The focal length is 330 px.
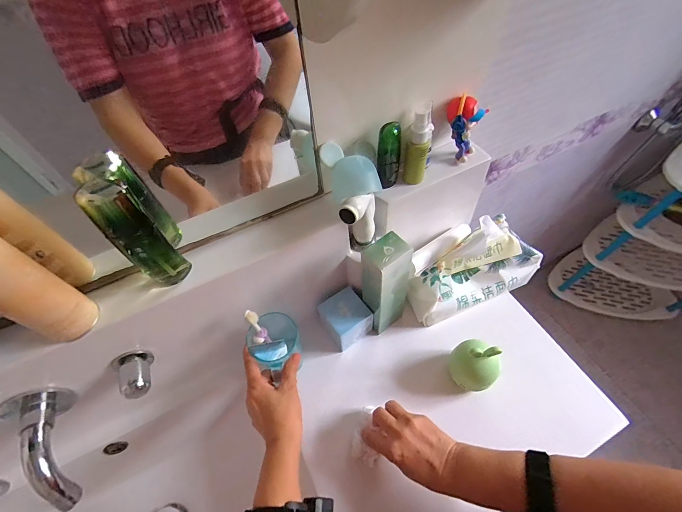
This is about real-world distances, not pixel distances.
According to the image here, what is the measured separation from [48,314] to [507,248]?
1.919ft

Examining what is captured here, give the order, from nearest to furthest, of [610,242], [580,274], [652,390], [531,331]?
[531,331], [652,390], [610,242], [580,274]

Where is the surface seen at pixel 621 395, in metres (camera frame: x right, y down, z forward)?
(1.035, 0.516, 1.209)

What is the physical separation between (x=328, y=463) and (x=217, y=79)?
738mm

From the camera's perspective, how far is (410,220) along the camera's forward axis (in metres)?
0.58

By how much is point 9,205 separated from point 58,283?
0.273 ft

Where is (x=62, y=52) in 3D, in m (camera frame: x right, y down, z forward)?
(-0.480, -0.351, 0.564)

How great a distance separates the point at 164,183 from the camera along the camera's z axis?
621 mm

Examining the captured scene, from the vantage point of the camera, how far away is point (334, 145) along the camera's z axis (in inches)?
15.72

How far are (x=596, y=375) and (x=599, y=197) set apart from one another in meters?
0.68

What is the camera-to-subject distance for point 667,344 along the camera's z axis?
3.970 ft

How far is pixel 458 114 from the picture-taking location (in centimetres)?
42.6

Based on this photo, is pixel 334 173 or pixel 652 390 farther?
pixel 652 390

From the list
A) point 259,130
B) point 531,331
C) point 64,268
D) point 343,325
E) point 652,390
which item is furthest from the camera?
point 652,390

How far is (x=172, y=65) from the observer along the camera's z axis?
25.21 inches

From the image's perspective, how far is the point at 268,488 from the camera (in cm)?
33.3

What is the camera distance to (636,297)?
142.4 centimetres

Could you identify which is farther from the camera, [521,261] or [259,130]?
[259,130]

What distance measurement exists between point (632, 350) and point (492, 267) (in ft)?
3.90

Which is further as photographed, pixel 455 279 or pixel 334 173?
pixel 455 279

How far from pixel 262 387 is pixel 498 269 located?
0.40 m

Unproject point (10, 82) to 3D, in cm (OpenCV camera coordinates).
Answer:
(-149.0, -78.4, 147.6)

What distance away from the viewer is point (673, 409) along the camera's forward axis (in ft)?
3.66
